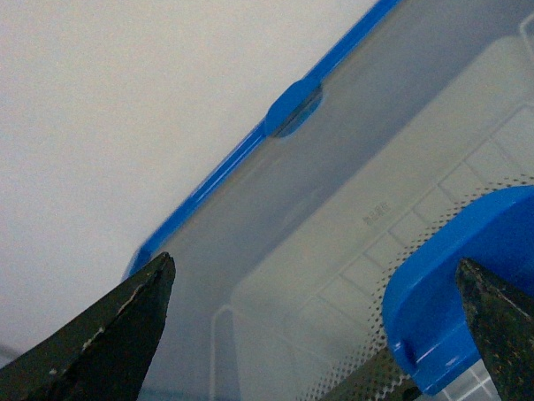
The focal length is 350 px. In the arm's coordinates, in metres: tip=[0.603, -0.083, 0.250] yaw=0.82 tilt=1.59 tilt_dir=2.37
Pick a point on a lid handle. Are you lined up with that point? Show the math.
Lid handle: at (433, 275)
Spot straight below the gripper: (372, 316)
Error right in the image: about 0.025 m
Error up in the image: about -0.004 m
Image right, in the arm's axes = (cos(yaw), sin(yaw)) = (cos(0.82), sin(0.82)) = (0.682, 0.731)
Image up, in the arm's axes = (-sin(yaw), cos(yaw)) = (-0.731, 0.682)
Move = error right * image right + error up * image up = 0.025 * (0.682, 0.731) + (-0.004) * (-0.731, 0.682) = (0.020, 0.016) m
Target = tip + move = (0.603, -0.083) + (0.020, 0.016) = (0.623, -0.067) m
Length of the move = sqrt(0.020^2 + 0.016^2) = 0.026 m
Lined up (within 0.02 m)? 0.026 >= 0.02, so no
